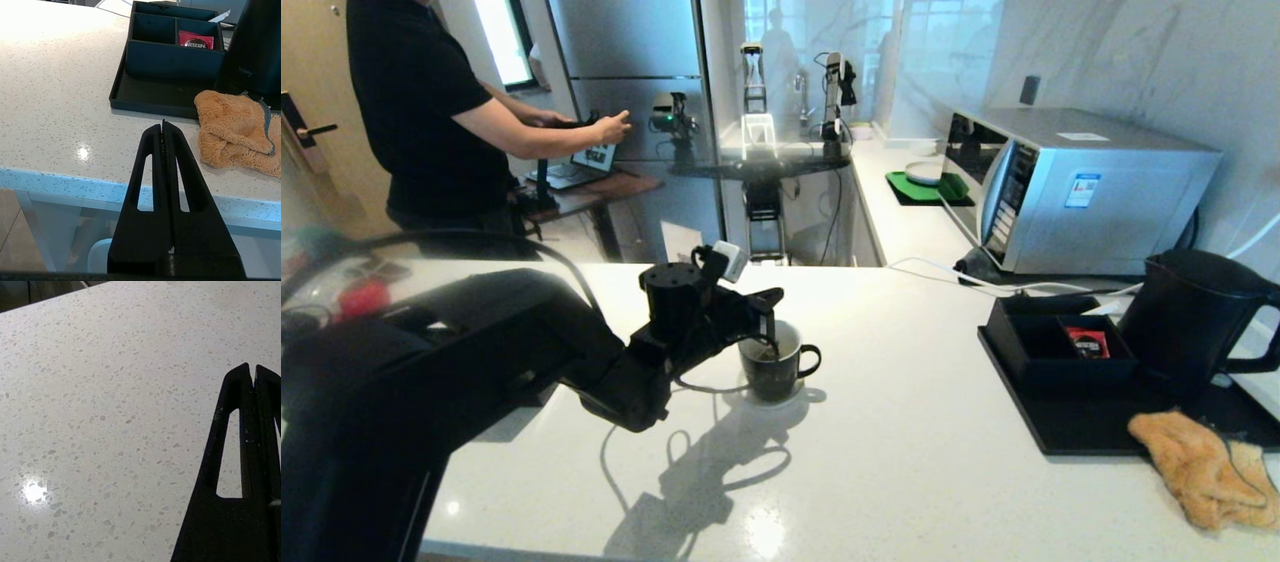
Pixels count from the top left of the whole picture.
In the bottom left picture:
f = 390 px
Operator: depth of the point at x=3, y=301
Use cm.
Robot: 165.3 cm
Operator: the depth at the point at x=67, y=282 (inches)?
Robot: 53.9 in
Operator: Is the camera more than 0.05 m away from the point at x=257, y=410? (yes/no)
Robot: yes
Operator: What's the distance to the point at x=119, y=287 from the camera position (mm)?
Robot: 404 mm
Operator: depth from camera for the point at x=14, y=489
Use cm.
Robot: 26.2 cm
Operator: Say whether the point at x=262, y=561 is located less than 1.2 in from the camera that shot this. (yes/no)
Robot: no
